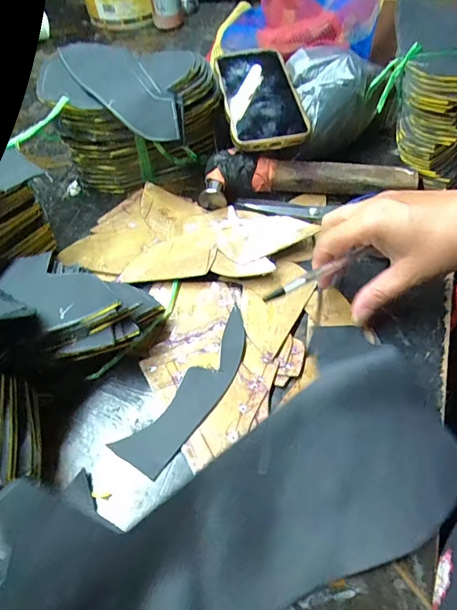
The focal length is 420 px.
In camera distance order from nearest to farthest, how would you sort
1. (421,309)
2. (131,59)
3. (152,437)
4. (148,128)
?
1. (152,437)
2. (421,309)
3. (148,128)
4. (131,59)

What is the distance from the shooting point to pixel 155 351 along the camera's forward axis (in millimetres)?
363

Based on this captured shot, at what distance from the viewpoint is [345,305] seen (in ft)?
1.223

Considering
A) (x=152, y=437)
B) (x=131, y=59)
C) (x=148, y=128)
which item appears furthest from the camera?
(x=131, y=59)

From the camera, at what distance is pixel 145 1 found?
0.702 m

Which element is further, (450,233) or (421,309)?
(421,309)

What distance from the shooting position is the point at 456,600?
230 millimetres

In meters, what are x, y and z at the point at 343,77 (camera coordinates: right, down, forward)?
(0.123, -0.243, 0.452)

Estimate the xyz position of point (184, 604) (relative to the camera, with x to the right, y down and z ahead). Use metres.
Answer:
(-0.026, 0.178, 0.252)

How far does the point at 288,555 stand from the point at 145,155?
0.401 m

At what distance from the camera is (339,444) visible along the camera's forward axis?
0.964 ft

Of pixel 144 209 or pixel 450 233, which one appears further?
pixel 144 209

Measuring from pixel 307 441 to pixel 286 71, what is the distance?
0.416 meters

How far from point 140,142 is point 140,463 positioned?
324mm

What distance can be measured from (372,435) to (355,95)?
0.352 m

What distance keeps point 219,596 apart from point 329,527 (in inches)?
3.14

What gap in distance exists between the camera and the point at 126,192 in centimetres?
49.7

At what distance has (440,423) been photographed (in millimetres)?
311

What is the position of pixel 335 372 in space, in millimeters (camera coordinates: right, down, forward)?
(80, 51, 317)

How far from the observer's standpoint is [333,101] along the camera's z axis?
44.7cm

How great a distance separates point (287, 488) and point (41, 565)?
150 mm

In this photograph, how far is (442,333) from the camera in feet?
1.156

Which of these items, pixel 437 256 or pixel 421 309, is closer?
pixel 437 256
